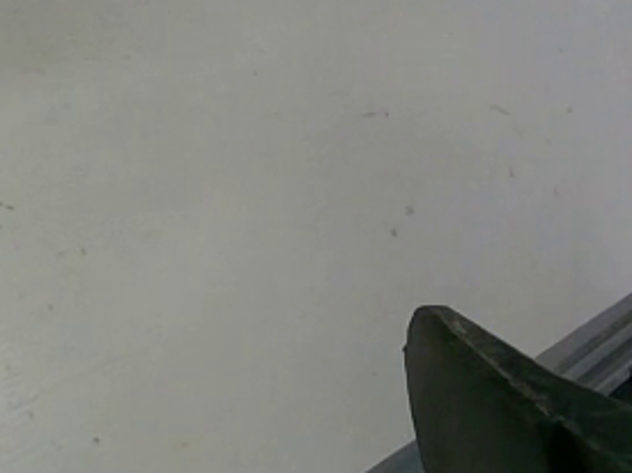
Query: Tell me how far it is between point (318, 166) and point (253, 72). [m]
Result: 0.053 meters.
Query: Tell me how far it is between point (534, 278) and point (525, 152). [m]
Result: 0.072 meters.
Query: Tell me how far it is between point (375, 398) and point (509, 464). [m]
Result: 0.319 meters.
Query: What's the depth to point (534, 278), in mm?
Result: 536 millimeters.
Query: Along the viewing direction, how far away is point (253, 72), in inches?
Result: 14.5 inches.
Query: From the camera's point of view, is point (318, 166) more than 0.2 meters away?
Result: Yes.
